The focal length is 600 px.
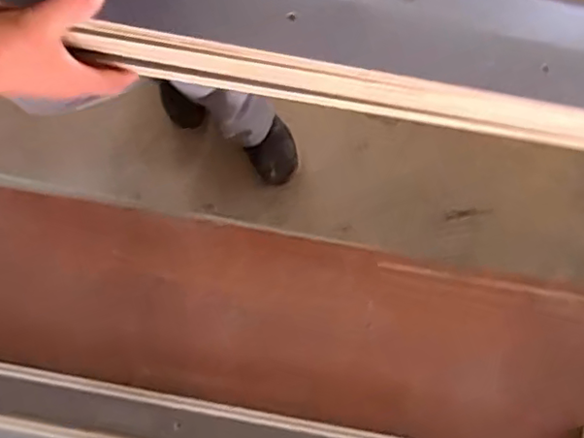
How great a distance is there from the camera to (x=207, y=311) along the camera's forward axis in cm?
92.7

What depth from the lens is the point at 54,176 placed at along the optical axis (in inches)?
45.56

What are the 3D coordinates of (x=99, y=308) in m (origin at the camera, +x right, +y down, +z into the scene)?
(-0.271, 0.123, 0.912)

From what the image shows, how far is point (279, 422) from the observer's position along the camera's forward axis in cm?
88.8

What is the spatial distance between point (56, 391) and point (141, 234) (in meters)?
0.236

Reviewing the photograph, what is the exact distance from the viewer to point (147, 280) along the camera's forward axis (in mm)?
933

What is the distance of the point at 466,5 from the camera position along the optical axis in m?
0.508

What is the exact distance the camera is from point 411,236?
1.207 meters

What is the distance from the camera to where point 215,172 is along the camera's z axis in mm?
1249

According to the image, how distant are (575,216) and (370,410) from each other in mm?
608

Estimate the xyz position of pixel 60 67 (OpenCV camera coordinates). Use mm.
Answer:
(-171, -115, 457)

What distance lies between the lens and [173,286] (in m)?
0.935

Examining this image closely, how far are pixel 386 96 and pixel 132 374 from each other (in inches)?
23.06

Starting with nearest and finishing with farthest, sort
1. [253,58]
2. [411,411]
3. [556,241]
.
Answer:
[253,58], [411,411], [556,241]

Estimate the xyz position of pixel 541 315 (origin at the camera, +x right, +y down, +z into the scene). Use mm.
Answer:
(375, 142, 888)

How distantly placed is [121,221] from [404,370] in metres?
0.477

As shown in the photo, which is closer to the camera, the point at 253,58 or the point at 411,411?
the point at 253,58

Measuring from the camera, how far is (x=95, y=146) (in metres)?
1.178

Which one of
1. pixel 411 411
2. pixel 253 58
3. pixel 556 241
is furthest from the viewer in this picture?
pixel 556 241

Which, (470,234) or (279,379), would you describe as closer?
(279,379)

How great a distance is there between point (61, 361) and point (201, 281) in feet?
0.690

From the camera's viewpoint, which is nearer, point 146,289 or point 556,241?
point 146,289

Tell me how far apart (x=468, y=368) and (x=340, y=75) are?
1.896 feet
